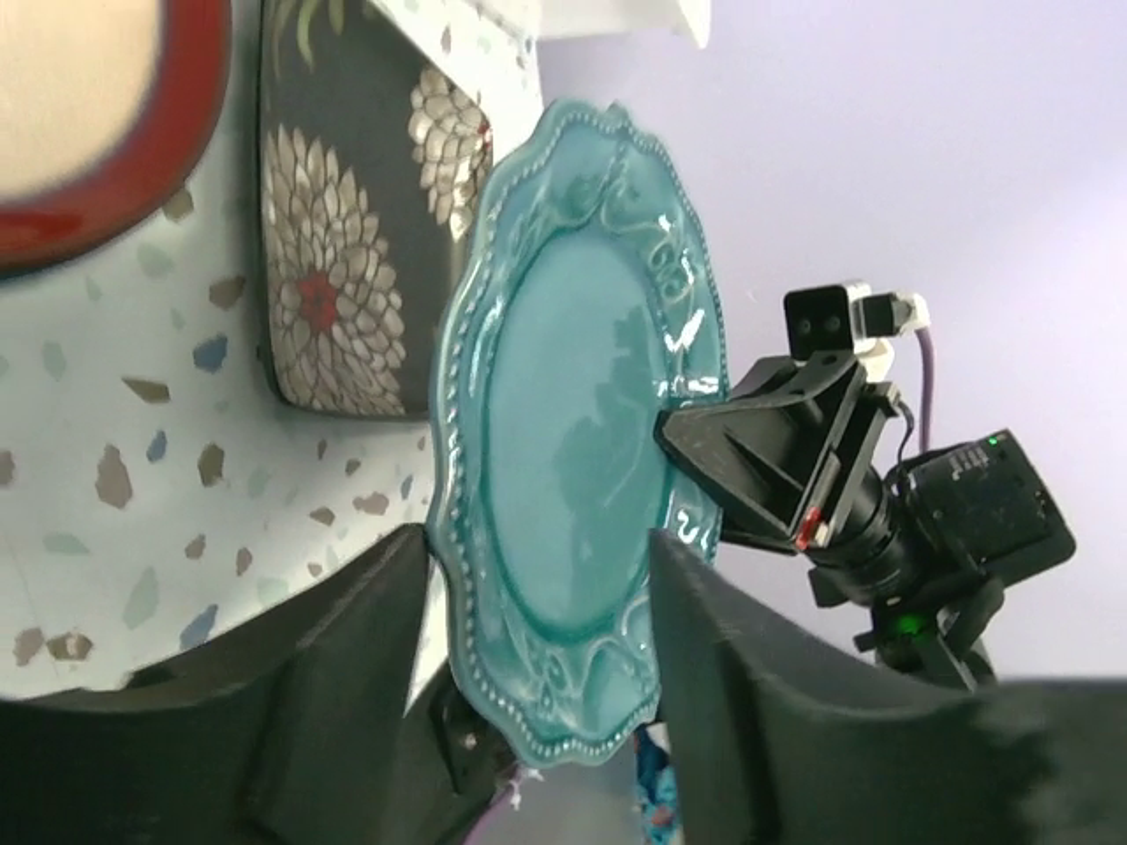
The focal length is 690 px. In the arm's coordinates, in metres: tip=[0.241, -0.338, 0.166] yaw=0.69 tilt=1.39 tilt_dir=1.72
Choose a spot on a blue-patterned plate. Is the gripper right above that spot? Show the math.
Blue-patterned plate: at (581, 326)
Where the gripper would land: (42, 538)
Gap right in the image ~ 0.074 m
Gap up in the image ~ 0.072 m
Image right, in the arm's axes = (cos(yaw), sin(yaw)) = (cos(0.69), sin(0.69)) = (0.771, 0.637)
Image up, in the arm's axes = (-sin(yaw), cos(yaw)) = (-0.637, 0.771)
Move = gap right * image right + gap up * image up = 0.074 * (0.771, 0.637) + 0.072 * (-0.637, 0.771) = (0.011, 0.103) m
Goal = tip + move = (0.241, -0.338) + (0.011, 0.103) = (0.252, -0.235) m
Length of the move = sqrt(0.011**2 + 0.103**2) = 0.104 m
Lined up (within 0.02 m)? 0.104 >= 0.02, so no
